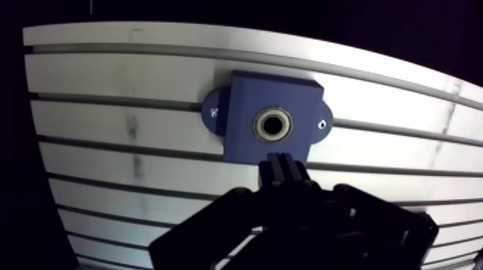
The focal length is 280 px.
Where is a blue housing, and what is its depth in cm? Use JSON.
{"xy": [244, 108], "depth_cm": 21.9}
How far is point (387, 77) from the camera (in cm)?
23.5
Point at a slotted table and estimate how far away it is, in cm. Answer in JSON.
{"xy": [108, 86], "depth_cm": 23.3}
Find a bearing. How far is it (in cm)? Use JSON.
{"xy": [273, 124], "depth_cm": 22.6}
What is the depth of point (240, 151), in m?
0.236
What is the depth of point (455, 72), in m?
0.227
